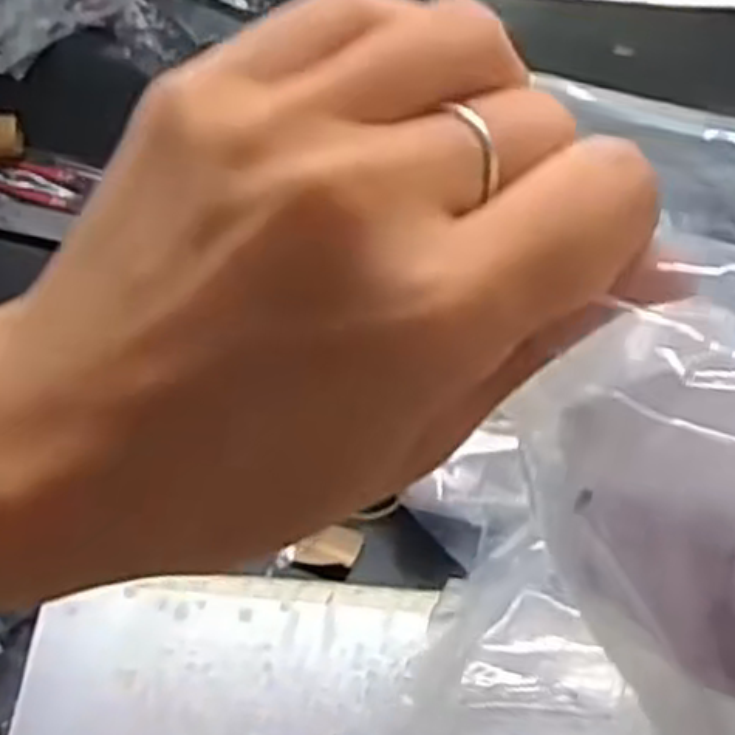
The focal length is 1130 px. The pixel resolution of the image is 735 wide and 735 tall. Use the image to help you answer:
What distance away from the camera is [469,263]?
6.19 inches

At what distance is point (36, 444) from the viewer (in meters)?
0.176

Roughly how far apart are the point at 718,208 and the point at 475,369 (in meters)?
0.097

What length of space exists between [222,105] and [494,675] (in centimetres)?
23.4

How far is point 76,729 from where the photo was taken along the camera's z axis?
0.471 meters

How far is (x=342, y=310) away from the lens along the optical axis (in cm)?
15.9

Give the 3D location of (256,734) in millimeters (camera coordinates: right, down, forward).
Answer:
(-47, 156, 471)

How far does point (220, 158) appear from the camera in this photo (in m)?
0.168

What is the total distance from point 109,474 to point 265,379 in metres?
0.031

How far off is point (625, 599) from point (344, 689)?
0.246 metres

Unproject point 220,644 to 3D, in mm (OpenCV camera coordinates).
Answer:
(-65, 123, 494)

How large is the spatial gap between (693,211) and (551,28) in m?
0.489

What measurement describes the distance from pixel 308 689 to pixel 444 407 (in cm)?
34.0

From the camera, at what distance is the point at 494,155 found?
17.2 centimetres

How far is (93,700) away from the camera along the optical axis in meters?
0.478

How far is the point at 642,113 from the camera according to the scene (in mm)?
206

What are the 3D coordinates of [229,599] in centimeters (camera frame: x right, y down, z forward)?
(-6.2, 10.6, 50.7)

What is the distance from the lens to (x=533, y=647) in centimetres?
35.6
